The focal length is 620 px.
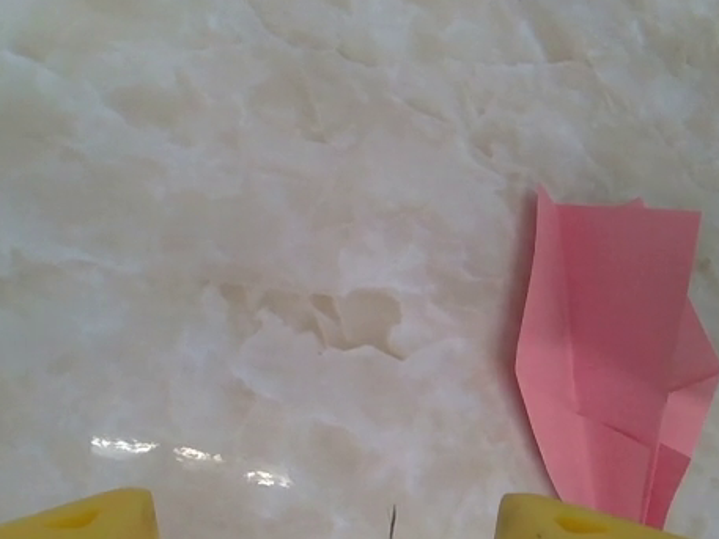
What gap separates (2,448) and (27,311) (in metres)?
0.04

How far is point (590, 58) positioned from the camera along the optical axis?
1.143 ft

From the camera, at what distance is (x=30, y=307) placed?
0.640 ft

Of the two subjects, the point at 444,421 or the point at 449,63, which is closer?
the point at 444,421

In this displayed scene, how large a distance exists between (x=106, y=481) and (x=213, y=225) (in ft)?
0.32

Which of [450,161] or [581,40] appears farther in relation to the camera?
[581,40]

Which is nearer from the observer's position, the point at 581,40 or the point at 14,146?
the point at 14,146

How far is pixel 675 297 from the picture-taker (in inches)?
10.45

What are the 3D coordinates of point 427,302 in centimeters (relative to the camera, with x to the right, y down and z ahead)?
(2.8, 1.4, 26.4)

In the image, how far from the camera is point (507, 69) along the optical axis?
1.039 feet

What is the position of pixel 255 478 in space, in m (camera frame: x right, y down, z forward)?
(-0.037, 0.074, 0.215)

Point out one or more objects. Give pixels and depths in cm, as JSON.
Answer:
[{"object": "plane", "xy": [617, 338], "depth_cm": 28.1}]

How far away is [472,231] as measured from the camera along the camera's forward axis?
0.931 ft

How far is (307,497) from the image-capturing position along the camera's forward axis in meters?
0.22

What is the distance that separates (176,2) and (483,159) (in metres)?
0.15

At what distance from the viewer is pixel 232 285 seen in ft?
0.74

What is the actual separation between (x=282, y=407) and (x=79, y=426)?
7.0cm

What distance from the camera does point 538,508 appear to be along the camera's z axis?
0.08m
